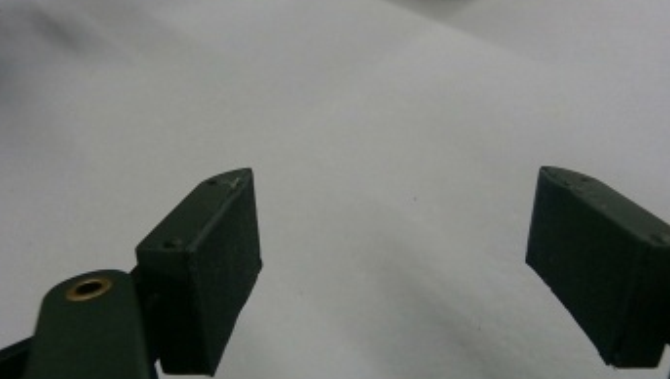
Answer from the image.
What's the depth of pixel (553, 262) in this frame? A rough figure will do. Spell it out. Four inches
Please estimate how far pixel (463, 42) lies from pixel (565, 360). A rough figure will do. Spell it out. Seven inches
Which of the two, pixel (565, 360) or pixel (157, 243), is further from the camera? Pixel (565, 360)
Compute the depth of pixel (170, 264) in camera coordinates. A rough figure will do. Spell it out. Three inches
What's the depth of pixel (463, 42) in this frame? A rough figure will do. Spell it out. Nine inches
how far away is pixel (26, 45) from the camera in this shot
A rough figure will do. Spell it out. Thirteen inches
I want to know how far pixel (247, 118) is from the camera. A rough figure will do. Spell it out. Nine inches
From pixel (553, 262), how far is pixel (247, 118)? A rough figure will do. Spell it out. Seven inches
